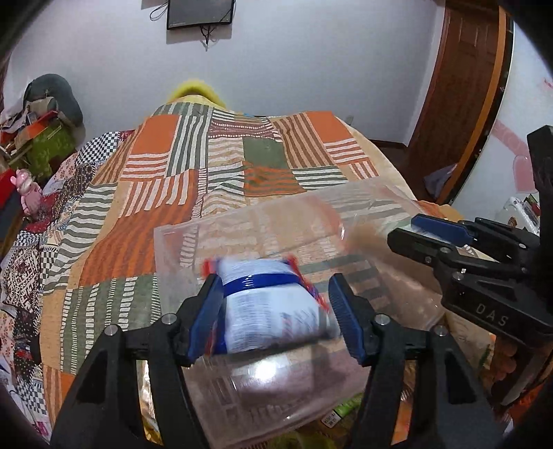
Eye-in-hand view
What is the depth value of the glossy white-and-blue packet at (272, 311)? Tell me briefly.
That's 14.0 cm.
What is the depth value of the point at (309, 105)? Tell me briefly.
That's 146.4 cm.
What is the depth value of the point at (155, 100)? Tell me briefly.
That's 107.3 cm.
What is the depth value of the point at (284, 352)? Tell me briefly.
That's 15.1 cm.
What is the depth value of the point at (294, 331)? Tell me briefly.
That's 13.2 cm.
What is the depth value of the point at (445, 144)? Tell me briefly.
That's 139.5 cm.
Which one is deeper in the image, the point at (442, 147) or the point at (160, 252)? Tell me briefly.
The point at (442, 147) is the more distant one.
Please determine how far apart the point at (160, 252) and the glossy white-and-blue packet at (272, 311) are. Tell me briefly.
Just about 9.3 cm.
